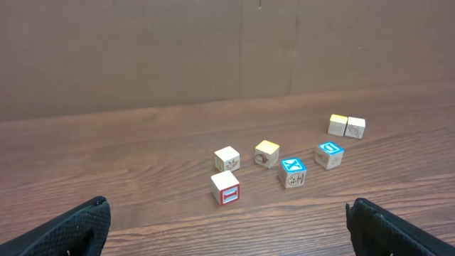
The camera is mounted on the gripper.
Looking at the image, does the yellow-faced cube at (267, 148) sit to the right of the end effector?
Yes.
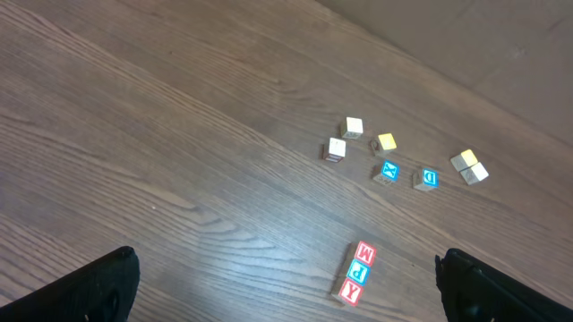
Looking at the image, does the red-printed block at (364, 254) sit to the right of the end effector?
Yes.
